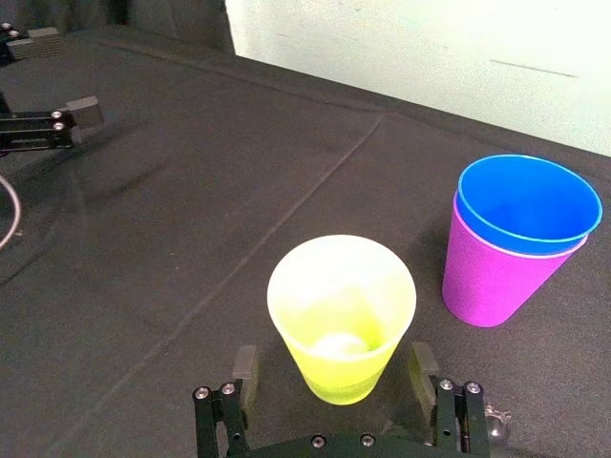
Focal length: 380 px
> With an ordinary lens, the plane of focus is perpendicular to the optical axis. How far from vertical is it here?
47°.
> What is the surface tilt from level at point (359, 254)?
78°.
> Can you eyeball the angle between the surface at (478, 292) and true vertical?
7°.
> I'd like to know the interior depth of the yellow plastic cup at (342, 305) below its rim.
7.8cm.
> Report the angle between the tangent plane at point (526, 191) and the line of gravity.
5°.
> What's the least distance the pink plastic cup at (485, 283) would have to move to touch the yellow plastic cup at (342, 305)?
4.1cm.
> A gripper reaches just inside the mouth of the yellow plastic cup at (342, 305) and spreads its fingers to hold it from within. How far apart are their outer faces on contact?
5.7cm.
